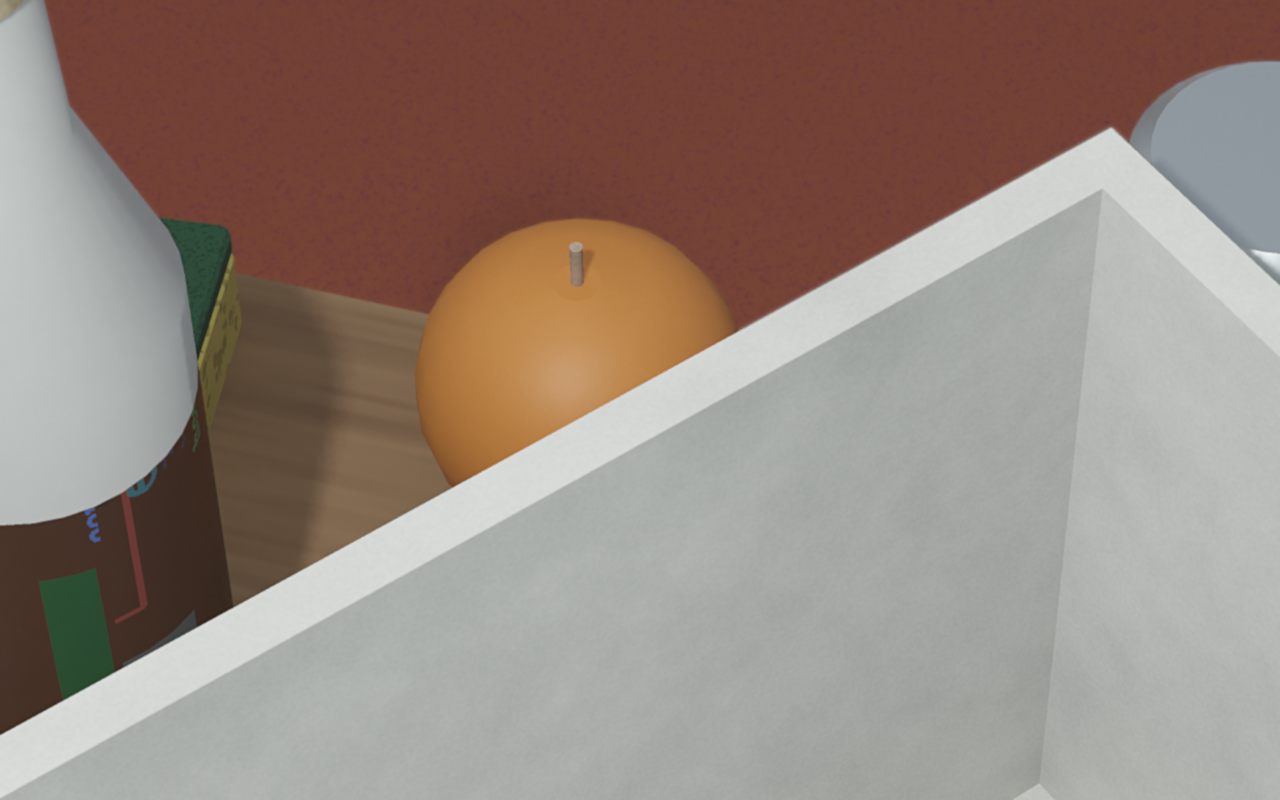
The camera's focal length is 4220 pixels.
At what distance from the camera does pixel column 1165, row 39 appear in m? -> 1.93 meters.
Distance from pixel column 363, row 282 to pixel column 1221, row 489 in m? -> 1.18 meters.
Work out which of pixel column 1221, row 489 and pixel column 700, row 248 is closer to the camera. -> Pixel column 1221, row 489.
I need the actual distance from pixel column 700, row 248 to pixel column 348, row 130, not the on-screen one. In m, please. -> 0.17 meters.
